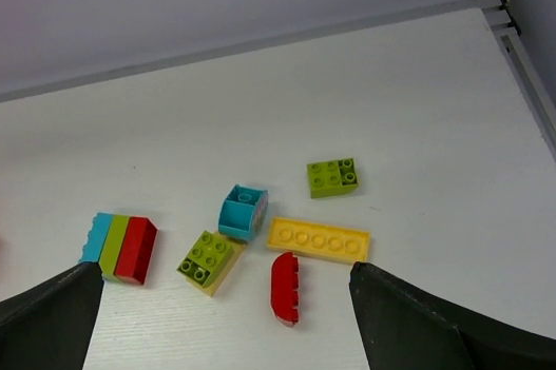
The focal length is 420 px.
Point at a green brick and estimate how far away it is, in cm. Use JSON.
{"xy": [333, 177], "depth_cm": 41.1}
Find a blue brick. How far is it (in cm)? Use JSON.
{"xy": [96, 236], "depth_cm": 42.3}
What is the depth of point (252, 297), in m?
0.398
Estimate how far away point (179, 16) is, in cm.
51.3
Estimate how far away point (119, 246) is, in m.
0.413
